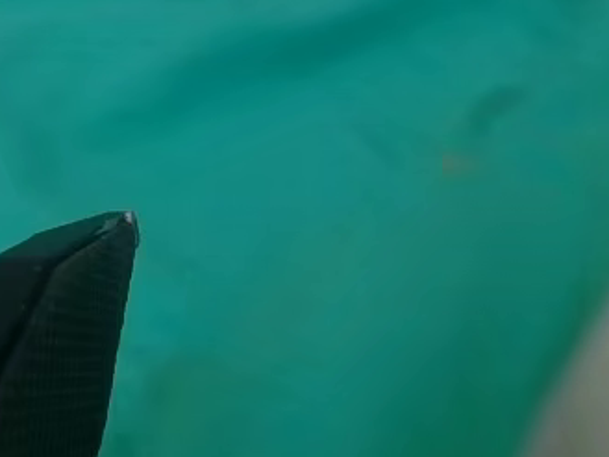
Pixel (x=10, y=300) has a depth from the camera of 7.3 centimeters.
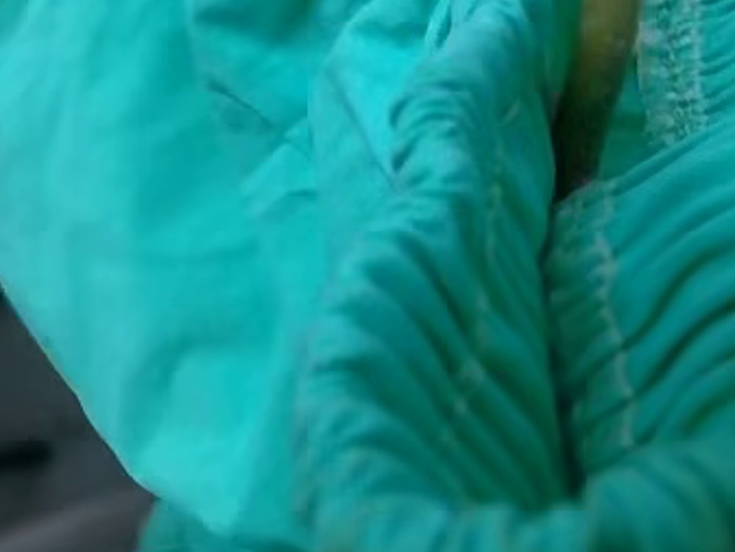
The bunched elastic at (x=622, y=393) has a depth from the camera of 8.2 centimeters.
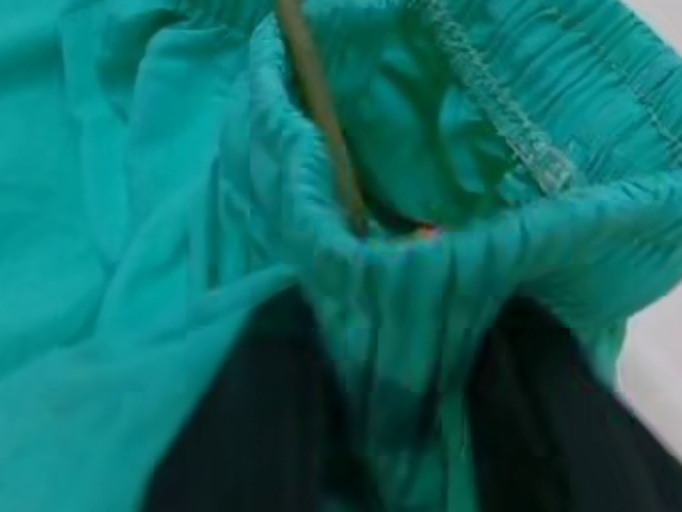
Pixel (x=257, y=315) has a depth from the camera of 7.8 centimeters.
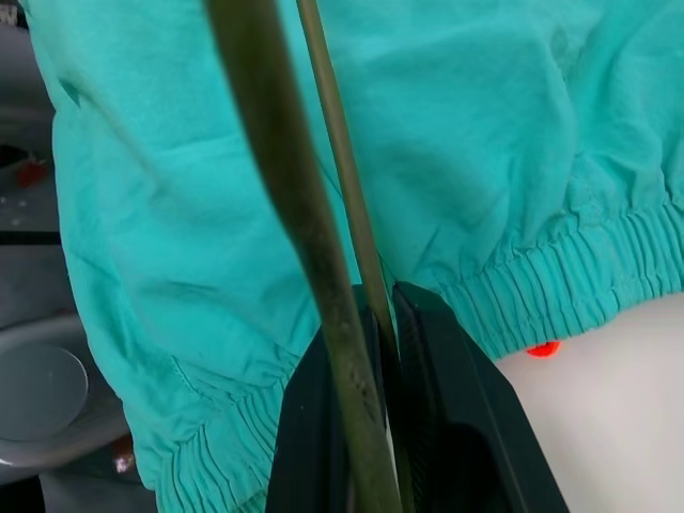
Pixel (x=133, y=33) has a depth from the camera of 12.0 centimeters.
